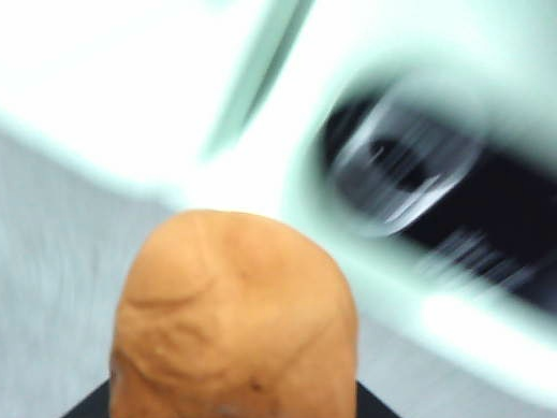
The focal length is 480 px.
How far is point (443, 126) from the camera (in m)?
0.15
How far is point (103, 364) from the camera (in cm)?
26.7
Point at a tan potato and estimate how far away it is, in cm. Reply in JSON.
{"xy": [233, 354], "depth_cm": 7.7}
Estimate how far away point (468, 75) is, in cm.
15.2
